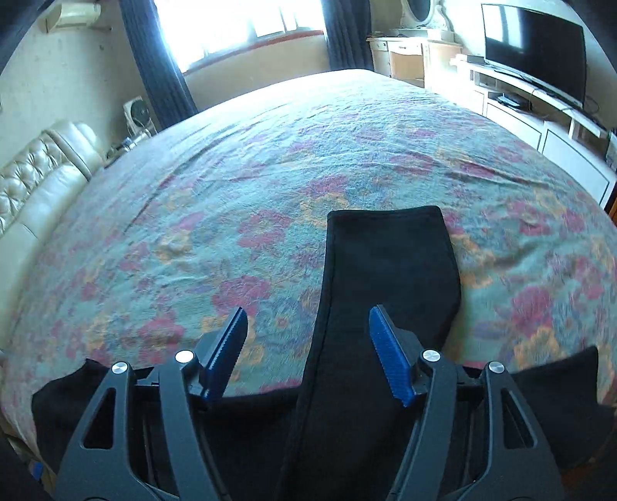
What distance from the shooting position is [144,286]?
280 millimetres

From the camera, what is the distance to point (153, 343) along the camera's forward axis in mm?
214

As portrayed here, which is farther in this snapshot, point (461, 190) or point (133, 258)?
point (133, 258)

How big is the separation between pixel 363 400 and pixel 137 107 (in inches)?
118.88

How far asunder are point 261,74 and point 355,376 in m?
3.15

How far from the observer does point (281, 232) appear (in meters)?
0.29

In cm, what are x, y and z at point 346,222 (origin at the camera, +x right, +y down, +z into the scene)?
(4.2, -3.1, 26.3)

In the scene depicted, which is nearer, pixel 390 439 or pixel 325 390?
pixel 390 439

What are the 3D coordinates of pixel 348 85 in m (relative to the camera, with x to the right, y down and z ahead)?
(0.162, -0.673, 0.790)

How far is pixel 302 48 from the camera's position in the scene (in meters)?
2.12

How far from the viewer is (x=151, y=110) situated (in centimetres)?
205.4

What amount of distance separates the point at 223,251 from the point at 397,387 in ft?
0.86

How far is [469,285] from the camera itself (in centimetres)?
18.7

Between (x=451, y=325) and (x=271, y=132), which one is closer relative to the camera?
(x=451, y=325)

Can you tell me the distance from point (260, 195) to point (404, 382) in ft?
1.09

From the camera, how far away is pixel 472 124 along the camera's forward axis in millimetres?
406

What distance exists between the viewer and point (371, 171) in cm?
33.4

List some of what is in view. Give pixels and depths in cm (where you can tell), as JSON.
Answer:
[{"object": "bedspread", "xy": [231, 192], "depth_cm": 38.5}, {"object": "cream leather headboard", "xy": [34, 185]}, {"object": "TV", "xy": [536, 50]}]
